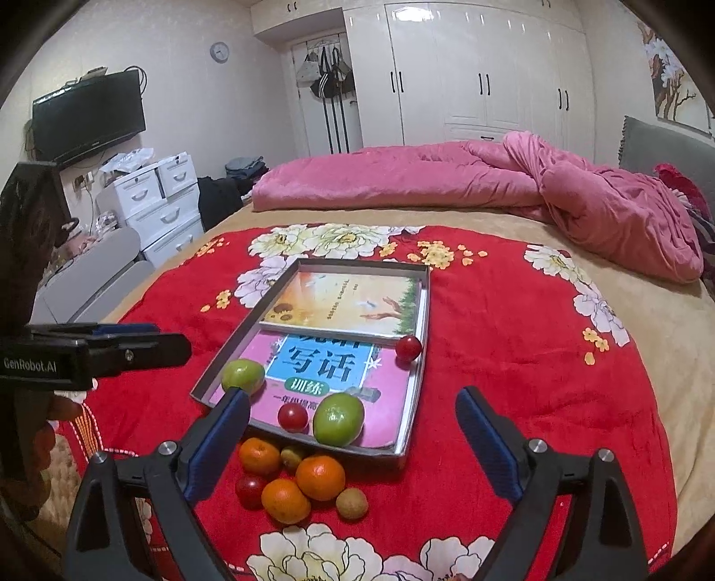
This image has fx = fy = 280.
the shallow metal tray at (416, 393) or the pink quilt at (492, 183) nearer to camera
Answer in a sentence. The shallow metal tray at (416, 393) and the pink quilt at (492, 183) differ in depth, and the closer of them is the shallow metal tray.
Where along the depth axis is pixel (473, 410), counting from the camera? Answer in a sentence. The camera is separated from pixel (473, 410) by 9 cm.
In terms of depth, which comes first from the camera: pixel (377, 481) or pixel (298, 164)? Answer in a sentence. Of pixel (377, 481) and pixel (298, 164), the one in front from the camera's view is pixel (377, 481).
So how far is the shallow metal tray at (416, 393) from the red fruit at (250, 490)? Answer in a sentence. The vector from the shallow metal tray at (416, 393) to the red fruit at (250, 490) has a length of 17 cm.
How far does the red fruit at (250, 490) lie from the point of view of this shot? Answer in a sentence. The distance from the camera to the red fruit at (250, 490) comes out to 19 cm.
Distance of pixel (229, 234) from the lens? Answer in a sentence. Pixel (229, 234) lies at roughly 66 cm from the camera.
